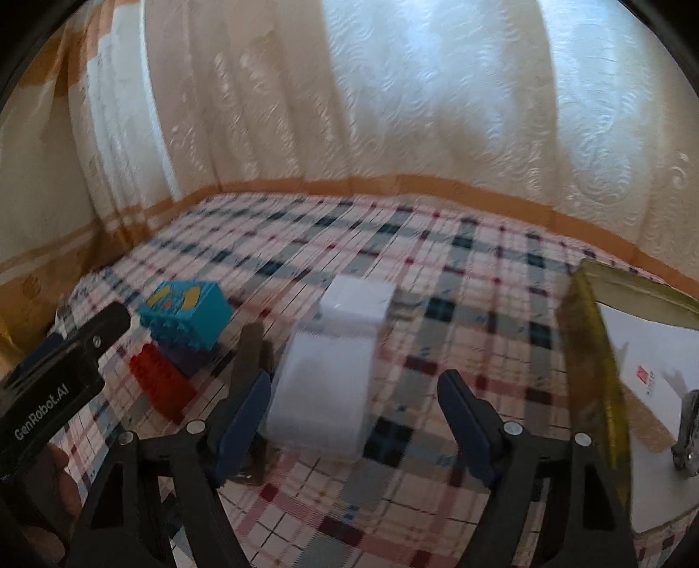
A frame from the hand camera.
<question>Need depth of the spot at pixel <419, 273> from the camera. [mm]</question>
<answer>234 millimeters</answer>
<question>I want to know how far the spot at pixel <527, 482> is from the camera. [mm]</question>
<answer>45 millimeters</answer>
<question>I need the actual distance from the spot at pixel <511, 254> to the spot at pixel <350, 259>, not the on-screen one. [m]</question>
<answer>0.17 meters</answer>
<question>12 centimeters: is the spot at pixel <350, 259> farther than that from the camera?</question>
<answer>yes</answer>
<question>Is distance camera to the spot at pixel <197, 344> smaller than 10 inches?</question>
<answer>yes</answer>
